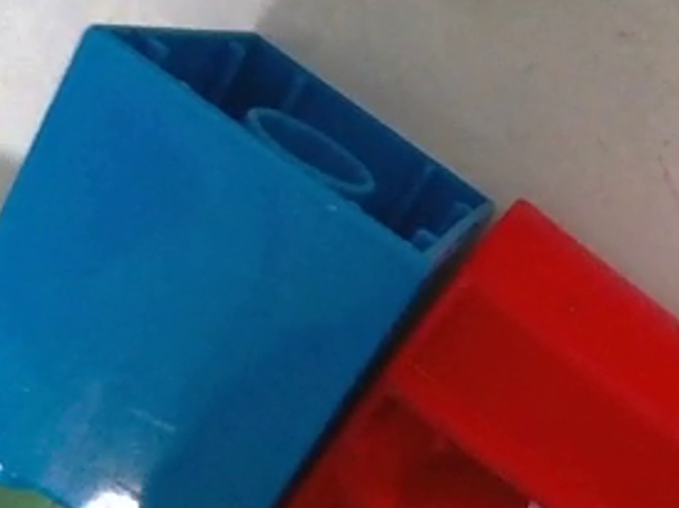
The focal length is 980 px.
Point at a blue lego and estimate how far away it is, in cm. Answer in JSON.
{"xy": [214, 239], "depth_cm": 7.5}
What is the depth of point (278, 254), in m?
0.075
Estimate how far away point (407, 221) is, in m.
0.097
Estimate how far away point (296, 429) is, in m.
0.079
